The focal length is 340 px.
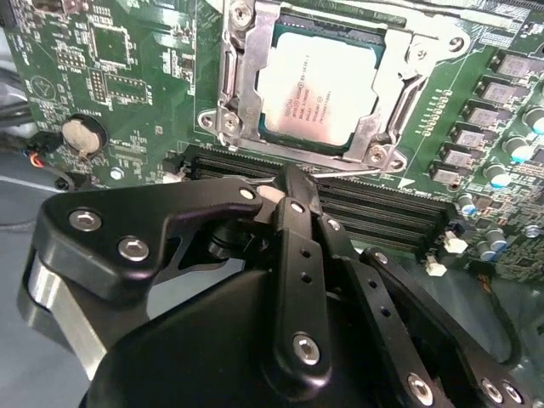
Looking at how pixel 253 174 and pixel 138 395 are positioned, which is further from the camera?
pixel 253 174

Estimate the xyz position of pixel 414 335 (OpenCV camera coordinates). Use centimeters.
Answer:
(4.3, 4.0, 9.9)

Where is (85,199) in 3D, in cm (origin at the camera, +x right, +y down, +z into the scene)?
(-4.2, -0.1, 7.5)

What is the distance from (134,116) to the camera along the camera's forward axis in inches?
6.70

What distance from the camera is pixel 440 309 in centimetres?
10.2

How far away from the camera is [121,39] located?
0.146 m

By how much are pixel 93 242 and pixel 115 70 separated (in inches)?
4.70

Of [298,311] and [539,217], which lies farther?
[539,217]

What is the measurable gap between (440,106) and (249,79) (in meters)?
0.083

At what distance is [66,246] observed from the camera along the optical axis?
0.210 feet

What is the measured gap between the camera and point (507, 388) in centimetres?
8.1

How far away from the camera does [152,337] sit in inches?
2.33

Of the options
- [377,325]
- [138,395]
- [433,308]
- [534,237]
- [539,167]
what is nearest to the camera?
[138,395]

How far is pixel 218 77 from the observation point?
0.494 ft

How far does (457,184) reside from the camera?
166 millimetres

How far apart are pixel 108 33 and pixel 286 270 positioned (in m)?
0.133

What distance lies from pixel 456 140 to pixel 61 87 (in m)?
0.189

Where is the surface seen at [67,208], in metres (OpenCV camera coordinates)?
(-0.043, 0.001, 0.071)

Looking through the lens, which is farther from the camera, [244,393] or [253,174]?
[253,174]

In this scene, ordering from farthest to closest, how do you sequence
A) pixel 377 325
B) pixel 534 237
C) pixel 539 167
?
pixel 534 237 → pixel 539 167 → pixel 377 325

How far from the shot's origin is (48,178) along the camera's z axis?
0.682ft

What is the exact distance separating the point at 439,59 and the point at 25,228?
0.704ft

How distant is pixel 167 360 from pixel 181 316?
0.010m
